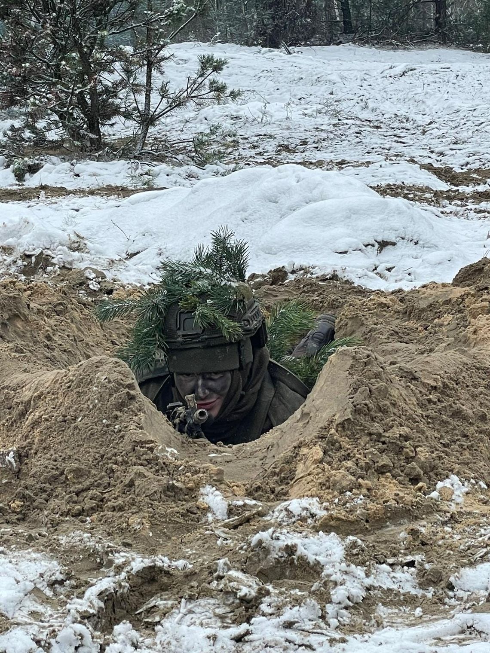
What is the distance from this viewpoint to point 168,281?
12.9ft

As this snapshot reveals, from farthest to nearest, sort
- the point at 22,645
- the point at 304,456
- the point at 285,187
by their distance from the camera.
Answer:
the point at 285,187 → the point at 304,456 → the point at 22,645

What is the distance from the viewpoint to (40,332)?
4672 millimetres

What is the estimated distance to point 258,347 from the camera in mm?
4281

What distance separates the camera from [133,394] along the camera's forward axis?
9.53 ft

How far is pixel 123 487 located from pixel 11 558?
0.48 m

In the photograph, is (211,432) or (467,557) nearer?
(467,557)

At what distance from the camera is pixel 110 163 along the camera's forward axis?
33.7 feet

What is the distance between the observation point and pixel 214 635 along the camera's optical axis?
184 cm

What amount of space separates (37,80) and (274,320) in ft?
23.6

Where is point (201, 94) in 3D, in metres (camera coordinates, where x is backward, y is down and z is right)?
(-11.25, -3.53, -0.66)

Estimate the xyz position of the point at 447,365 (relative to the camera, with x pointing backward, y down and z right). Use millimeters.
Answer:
(-3428, 183, 941)

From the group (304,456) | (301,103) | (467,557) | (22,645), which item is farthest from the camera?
(301,103)

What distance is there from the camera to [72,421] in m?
2.86

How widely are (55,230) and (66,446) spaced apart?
441 centimetres

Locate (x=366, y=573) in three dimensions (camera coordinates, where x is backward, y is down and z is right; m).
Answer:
(-2.05, 0.69, 0.34)

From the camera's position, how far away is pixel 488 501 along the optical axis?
2.56 m

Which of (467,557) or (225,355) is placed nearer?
(467,557)

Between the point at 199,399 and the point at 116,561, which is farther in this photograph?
the point at 199,399

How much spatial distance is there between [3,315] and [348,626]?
3256 millimetres

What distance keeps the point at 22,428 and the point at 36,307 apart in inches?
85.3

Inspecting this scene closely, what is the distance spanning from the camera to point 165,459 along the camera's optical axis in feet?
8.65

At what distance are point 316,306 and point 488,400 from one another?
8.73ft
